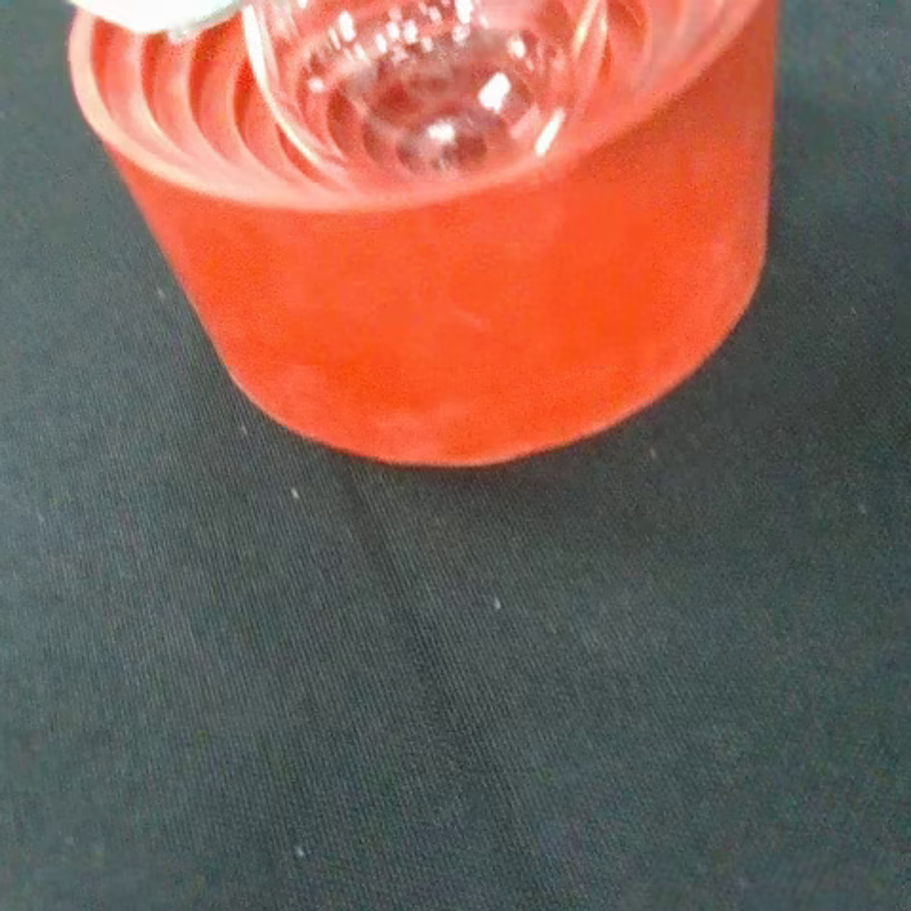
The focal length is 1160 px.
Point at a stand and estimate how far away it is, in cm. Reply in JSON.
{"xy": [457, 284], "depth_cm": 13.6}
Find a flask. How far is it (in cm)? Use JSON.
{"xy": [428, 78], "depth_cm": 15.7}
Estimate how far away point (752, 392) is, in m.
0.16
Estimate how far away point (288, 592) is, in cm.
16.0
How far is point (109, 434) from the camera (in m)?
0.18
